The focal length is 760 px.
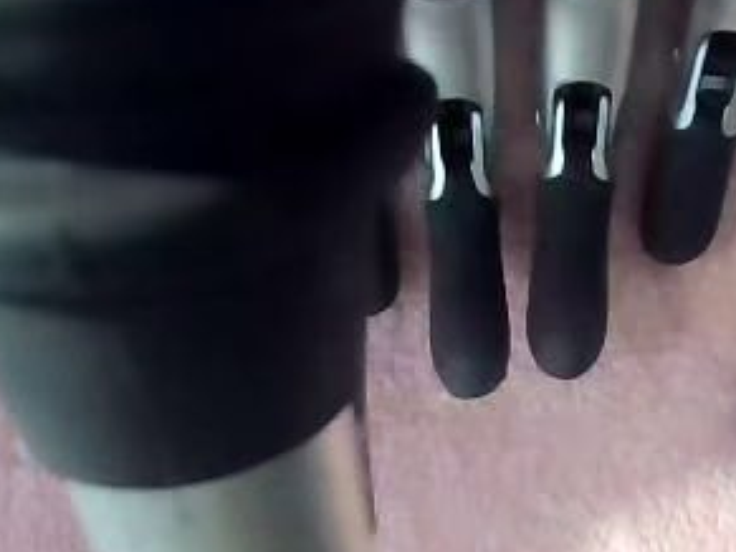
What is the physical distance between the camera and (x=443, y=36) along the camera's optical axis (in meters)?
0.115

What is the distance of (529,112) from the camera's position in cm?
12.5

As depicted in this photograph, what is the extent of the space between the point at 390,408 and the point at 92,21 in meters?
0.113

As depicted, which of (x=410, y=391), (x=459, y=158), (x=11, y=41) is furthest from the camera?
(x=410, y=391)

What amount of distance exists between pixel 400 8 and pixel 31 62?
0.089 feet

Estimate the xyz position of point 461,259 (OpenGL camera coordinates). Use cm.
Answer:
(1.6, 0.3, -12.9)

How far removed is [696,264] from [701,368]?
0.021 meters

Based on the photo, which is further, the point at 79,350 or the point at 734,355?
the point at 734,355

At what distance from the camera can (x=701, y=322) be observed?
0.443 ft

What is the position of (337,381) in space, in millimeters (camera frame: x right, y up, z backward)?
(-2, -9, -63)

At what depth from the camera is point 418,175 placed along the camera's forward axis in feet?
0.421

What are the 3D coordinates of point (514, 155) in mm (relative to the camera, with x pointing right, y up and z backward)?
(25, 20, -128)

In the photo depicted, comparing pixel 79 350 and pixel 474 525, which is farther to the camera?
pixel 474 525

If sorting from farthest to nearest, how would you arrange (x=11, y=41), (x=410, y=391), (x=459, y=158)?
(x=410, y=391)
(x=459, y=158)
(x=11, y=41)

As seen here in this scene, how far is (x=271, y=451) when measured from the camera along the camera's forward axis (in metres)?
0.061

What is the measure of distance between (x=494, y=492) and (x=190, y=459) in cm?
10.7

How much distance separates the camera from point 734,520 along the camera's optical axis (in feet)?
0.489

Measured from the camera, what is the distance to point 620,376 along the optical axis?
0.141 metres

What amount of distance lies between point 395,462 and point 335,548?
8.7 cm

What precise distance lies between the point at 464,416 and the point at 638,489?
0.040 meters

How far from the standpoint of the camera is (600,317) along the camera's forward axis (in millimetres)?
131

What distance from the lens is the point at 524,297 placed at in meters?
0.138

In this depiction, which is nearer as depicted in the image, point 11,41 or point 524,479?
point 11,41
